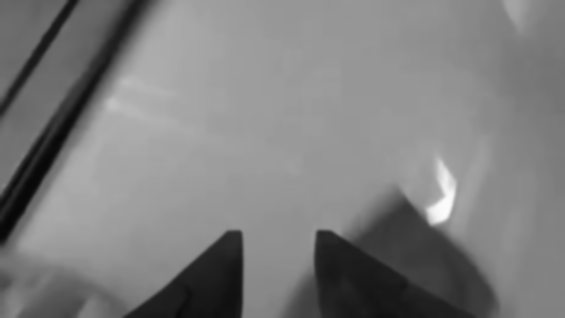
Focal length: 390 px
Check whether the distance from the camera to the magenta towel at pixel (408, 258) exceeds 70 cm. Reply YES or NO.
NO.
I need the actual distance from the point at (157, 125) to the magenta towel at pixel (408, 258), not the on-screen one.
approx 27.2 cm
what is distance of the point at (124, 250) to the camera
I'd say 35.3 cm.
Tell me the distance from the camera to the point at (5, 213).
It's about 38.0 cm away.
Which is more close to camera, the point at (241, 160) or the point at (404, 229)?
It looks like the point at (404, 229) is nearer.
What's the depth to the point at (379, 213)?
It's 33.0 cm away.
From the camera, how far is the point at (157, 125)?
About 40.5 cm from the camera.
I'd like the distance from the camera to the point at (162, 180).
About 37.7 cm from the camera.
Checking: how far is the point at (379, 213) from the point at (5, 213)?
37.2 cm or so.
